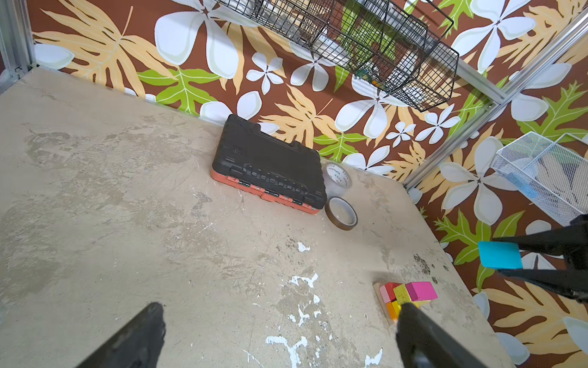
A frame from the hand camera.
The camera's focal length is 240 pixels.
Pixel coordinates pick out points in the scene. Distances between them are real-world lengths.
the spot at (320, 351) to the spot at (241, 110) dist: 55.5 centimeters
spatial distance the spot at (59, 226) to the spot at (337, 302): 45.7 centimeters
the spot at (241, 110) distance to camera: 65.9 centimeters
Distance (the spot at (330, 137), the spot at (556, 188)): 58.9 centimeters
